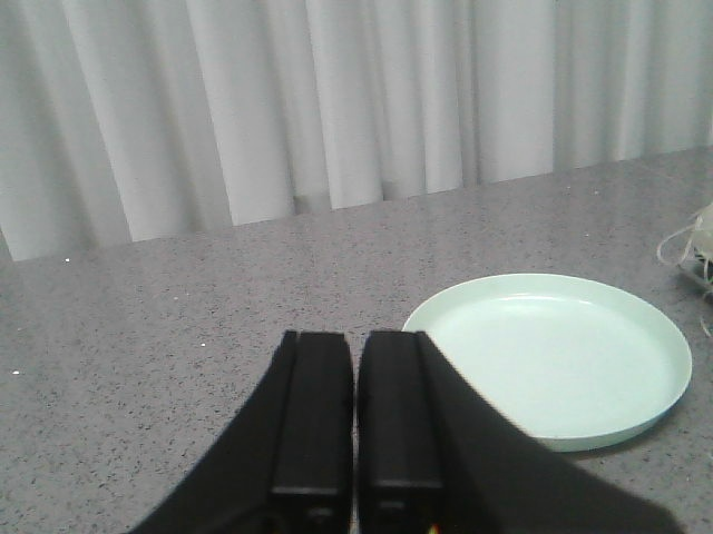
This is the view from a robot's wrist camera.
Estimate, in the real 3D scene, the distance from point (x=587, y=207) to point (x=377, y=144). In centimeters, please.
Answer:
Looks like 27.2 cm.
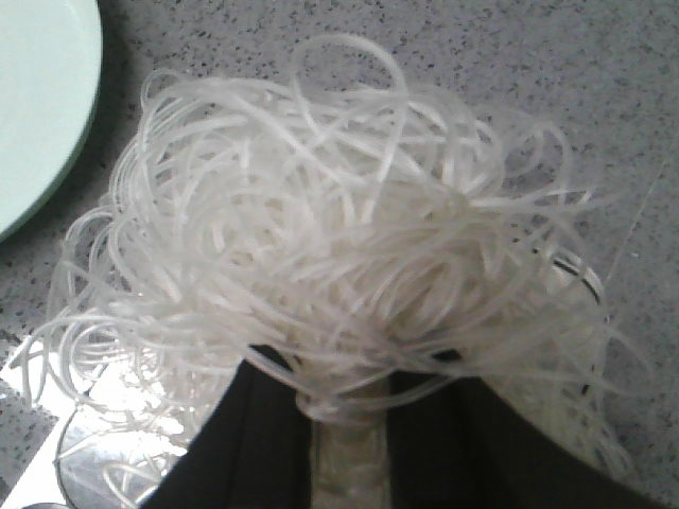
Estimate, in the real 3D scene, the distance from point (x=335, y=28) to point (x=547, y=466). In centimeters, please.
Answer:
Looks like 20.7 cm.
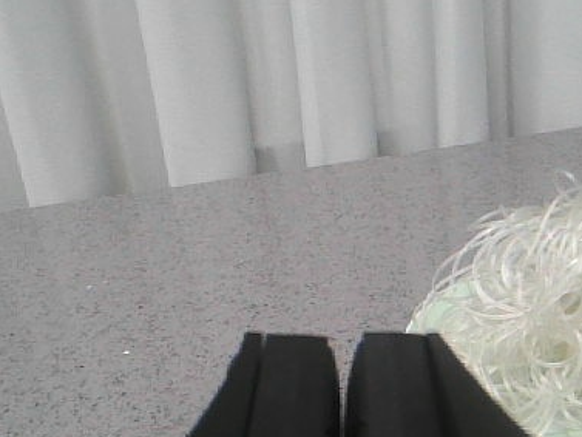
Estimate, in the real 3D scene, the distance from point (x=380, y=210) to point (x=57, y=51). In centimeters, please.
Answer:
Looks like 32.3 cm.
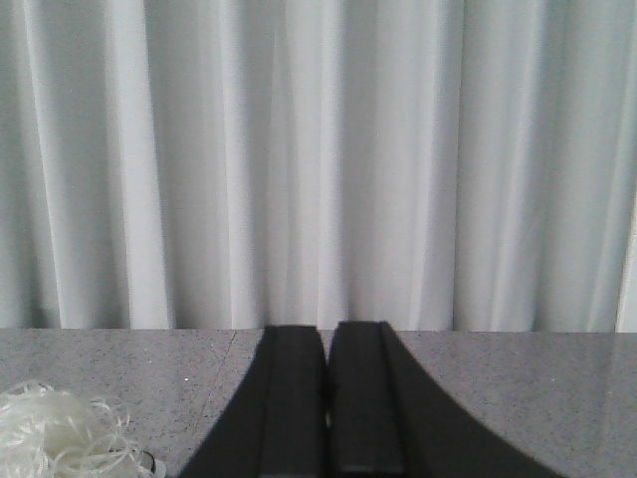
Estimate, in the real 3D scene, the distance from point (x=35, y=365) to point (x=272, y=314). In centimeters, please.
Answer:
Looks like 32.2 cm.
